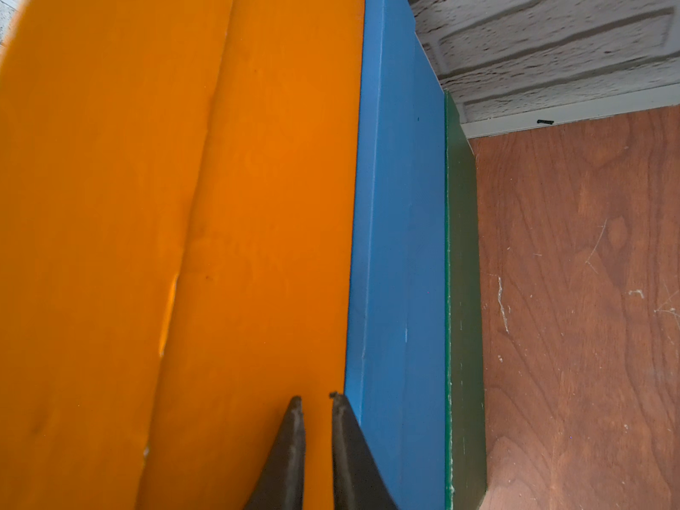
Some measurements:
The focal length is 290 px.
Please report the distance between the lens and pixel (392, 73). Use mm. -> 155
Is pixel (356, 55) nearer to the camera than pixel (631, 95), or the other way round? -> pixel (356, 55)
How far away does pixel (145, 400) sit from the point where this was shot in mm? -> 59
Estimate how far from the lens pixel (138, 376) is. Use mm. -> 58
I'm trying to figure out if pixel (179, 195) or pixel (650, 287) is closer to the camera. Which? -> pixel (179, 195)
Not the pixel distance, the real one: how far is pixel (145, 400) from pixel (356, 55) in mm? -> 155
